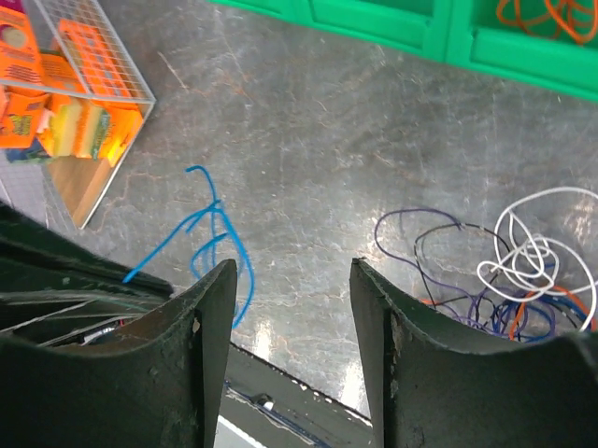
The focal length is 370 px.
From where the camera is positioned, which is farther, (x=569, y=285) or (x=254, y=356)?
(x=254, y=356)

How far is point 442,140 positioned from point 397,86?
0.183 ft

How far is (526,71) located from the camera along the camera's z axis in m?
0.210

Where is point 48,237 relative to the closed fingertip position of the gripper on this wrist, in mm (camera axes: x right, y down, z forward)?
(-105, -13, 6)

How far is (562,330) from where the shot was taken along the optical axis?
0.254m

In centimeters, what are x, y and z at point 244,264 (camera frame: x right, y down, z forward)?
(-6.0, 4.6, 41.6)

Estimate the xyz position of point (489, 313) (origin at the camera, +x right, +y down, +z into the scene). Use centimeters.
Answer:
(14.8, 6.8, 27.9)

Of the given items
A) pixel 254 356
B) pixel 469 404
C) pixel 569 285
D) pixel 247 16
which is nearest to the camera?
pixel 469 404

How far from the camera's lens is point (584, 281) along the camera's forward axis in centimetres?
24.2

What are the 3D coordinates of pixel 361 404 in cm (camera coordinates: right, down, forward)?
(6.4, 18.0, 36.3)

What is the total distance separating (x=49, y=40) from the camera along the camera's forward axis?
1.314ft

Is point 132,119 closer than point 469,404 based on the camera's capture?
No

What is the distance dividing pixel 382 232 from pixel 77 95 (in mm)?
337

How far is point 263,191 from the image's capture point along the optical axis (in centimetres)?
38.1

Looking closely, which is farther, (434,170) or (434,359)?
(434,170)

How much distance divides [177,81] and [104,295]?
12.98 inches

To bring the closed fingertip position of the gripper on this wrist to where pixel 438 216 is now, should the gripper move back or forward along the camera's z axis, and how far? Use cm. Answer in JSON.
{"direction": "forward", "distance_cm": 13.8}

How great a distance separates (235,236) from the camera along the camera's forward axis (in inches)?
16.38

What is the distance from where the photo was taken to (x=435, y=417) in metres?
0.063

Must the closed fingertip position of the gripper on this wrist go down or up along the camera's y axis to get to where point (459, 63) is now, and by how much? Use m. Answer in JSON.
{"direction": "up", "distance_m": 0.121}

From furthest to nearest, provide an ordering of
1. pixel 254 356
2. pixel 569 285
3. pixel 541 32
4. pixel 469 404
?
pixel 254 356, pixel 569 285, pixel 541 32, pixel 469 404

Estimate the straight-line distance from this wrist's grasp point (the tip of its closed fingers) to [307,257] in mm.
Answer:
217

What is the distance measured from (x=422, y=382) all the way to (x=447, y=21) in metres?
0.218

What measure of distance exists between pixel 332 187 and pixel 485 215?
0.129 m

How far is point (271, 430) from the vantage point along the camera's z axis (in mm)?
439

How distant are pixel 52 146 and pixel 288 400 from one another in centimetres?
39.6

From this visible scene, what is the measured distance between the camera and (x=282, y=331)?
40.3 cm
